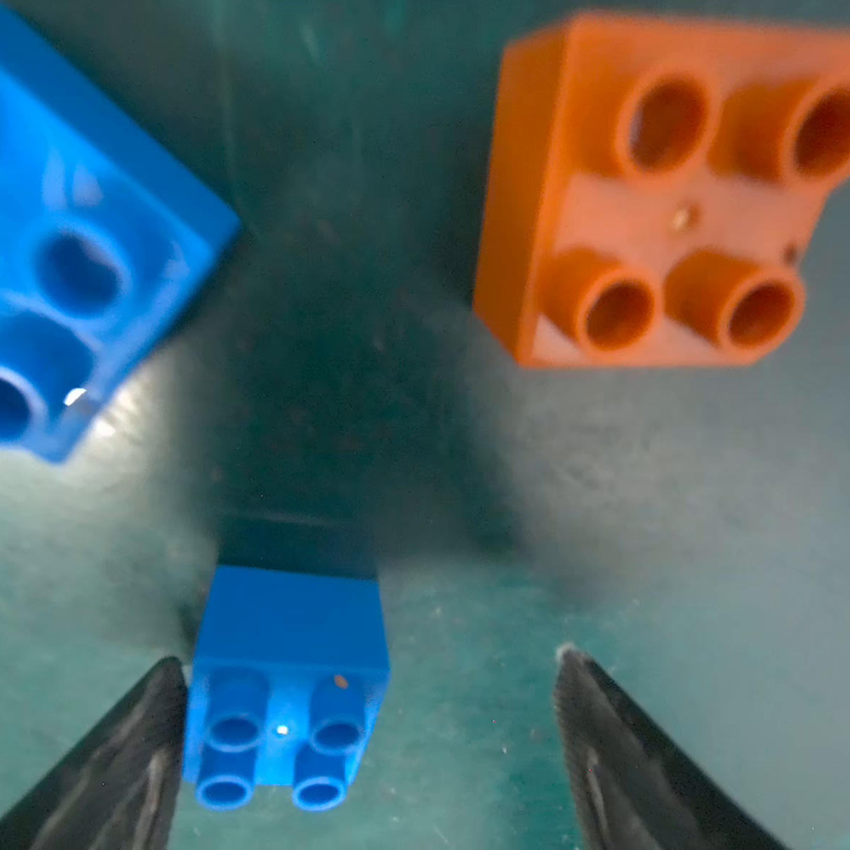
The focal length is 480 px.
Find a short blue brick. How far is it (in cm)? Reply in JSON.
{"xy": [286, 689], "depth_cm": 7.9}
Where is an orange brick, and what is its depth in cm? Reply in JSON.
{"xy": [669, 192], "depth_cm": 5.1}
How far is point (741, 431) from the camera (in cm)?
9.0
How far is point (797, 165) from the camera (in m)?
0.050
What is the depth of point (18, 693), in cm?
10.2
